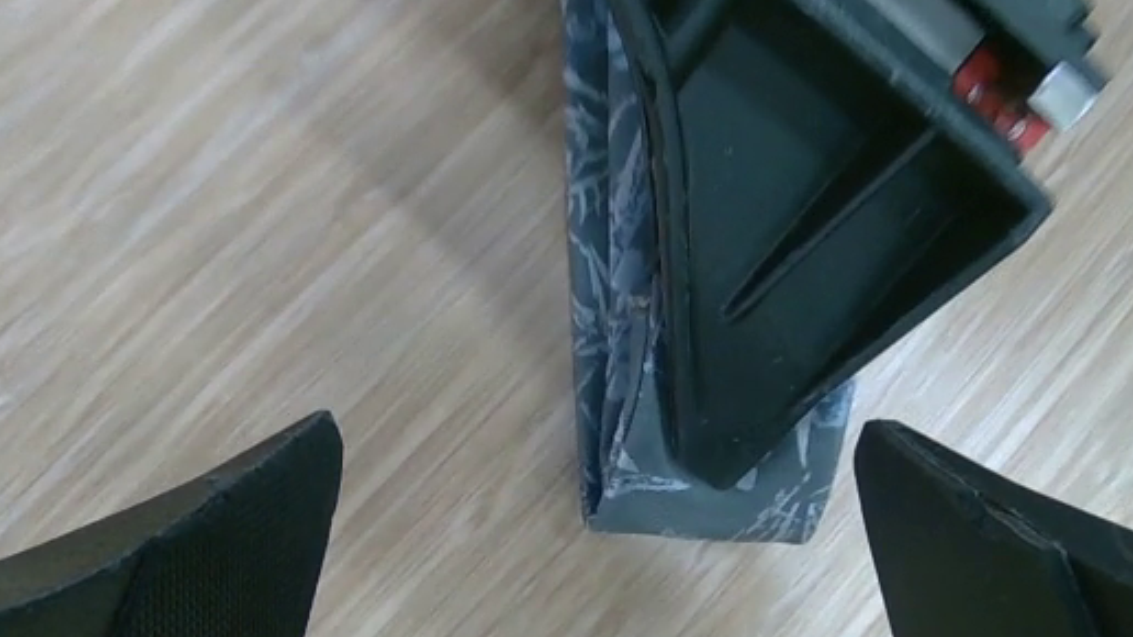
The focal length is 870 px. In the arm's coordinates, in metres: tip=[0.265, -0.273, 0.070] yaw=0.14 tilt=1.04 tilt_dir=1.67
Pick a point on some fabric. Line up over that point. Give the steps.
Fabric: at (635, 490)
Going straight down, the gripper lands at: (598, 442)
Offset right in the image ≈ 0.008 m
Offset up in the image ≈ -0.009 m
Image right, in the arm's axes = (cos(yaw), sin(yaw)) = (cos(0.14), sin(0.14)) = (0.990, 0.140)
Image up, in the arm's axes = (-sin(yaw), cos(yaw)) = (-0.140, 0.990)
Move = offset right × image right + offset up × image up = 0.008 × (0.990, 0.140) + (-0.009) × (-0.140, 0.990) = (0.009, -0.008) m
New position = tip + move = (0.265, -0.273) + (0.009, -0.008) = (0.274, -0.281) m
Distance to move = √(0.009² + (-0.008)²) = 0.012 m
Lined up before the move (within 0.02 m)? 0.012 < 0.02, so yes
